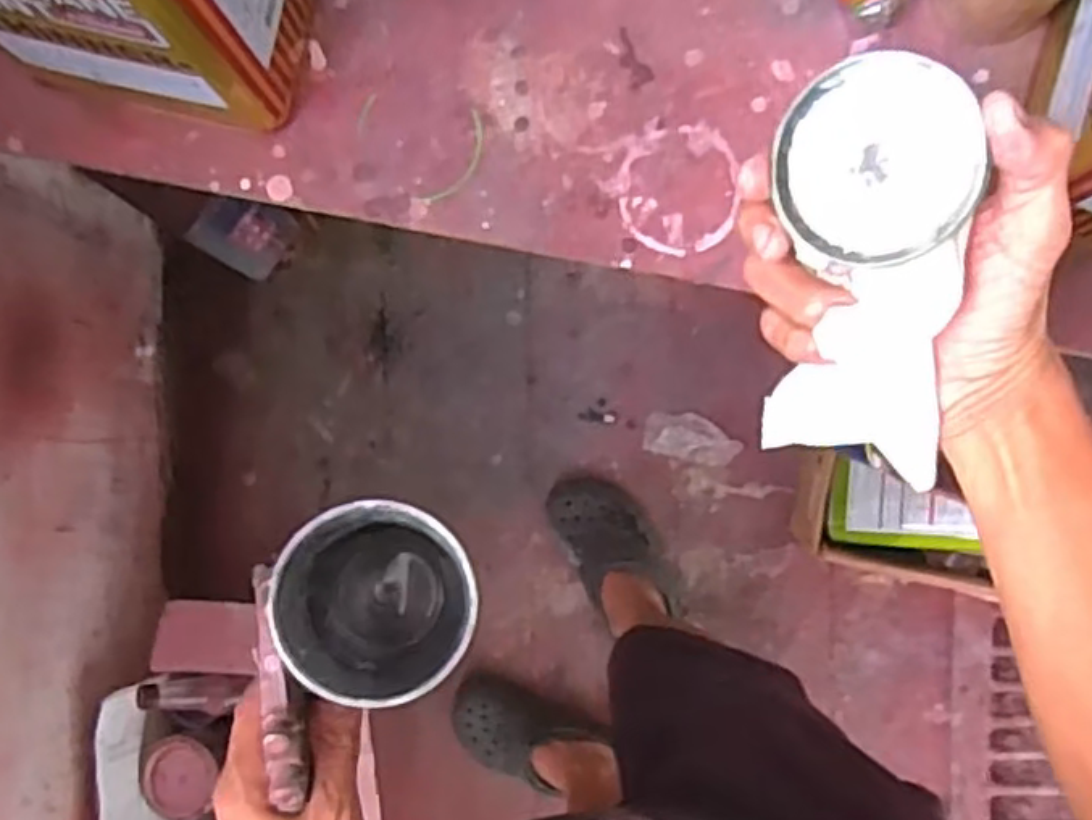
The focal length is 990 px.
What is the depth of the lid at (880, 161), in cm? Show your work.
Opposite edges: (880, 49), (880, 269)
True size: about 8.3 cm
Size in the image = 269 - 49 = 220 px
Distance from the camera = focal length * true size / size in the image = 990 * 8.3 / 220 = 37.4 cm
